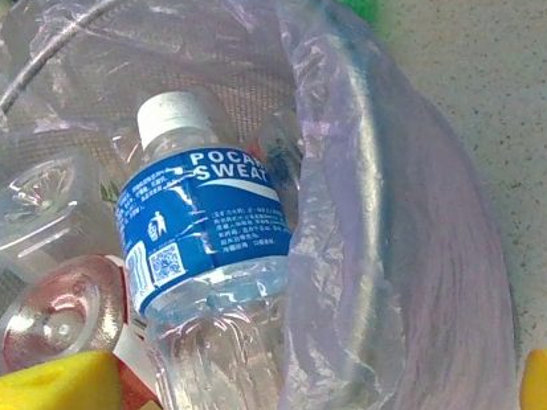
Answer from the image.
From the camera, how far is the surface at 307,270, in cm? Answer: 13.4
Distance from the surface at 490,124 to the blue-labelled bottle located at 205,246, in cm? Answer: 31.4
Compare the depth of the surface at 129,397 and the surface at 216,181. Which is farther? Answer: surface at 129,397
